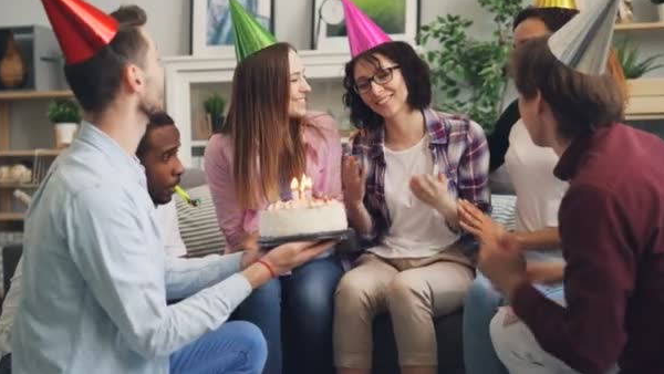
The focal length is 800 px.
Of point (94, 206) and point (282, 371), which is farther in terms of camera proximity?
point (282, 371)

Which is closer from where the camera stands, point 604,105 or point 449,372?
point 604,105

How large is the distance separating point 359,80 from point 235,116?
42cm

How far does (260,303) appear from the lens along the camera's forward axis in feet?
7.36

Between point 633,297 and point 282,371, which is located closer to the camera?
point 633,297

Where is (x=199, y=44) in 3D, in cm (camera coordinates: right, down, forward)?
(-74, -80, 450)

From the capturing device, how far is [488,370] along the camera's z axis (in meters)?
2.01

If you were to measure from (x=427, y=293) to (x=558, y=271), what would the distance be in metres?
0.51

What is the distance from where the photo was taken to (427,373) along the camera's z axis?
218 cm

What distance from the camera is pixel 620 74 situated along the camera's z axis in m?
1.76

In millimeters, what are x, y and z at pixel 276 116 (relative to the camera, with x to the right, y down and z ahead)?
(-174, -219, 2508)

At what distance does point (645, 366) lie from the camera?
137 centimetres

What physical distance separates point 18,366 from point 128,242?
35cm

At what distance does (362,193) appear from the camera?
239 cm

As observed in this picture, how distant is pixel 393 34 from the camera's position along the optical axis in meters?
4.16

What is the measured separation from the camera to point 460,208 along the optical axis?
211cm

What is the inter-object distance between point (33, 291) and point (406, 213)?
4.02 ft

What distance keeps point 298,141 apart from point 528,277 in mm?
1095

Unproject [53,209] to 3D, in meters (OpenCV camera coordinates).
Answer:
(-0.49, 0.04, 1.41)

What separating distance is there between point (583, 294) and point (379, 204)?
46.2 inches

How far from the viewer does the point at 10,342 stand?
1.80 meters
